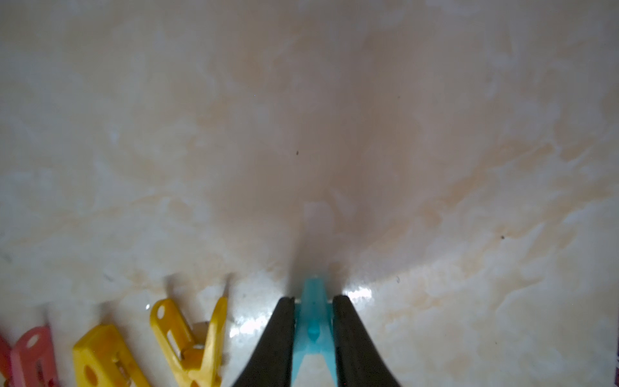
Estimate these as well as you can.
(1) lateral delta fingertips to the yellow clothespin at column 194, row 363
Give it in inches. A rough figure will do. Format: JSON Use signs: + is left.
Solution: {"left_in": 2}
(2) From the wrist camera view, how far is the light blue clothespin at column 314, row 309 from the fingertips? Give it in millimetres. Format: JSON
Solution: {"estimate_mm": 13}
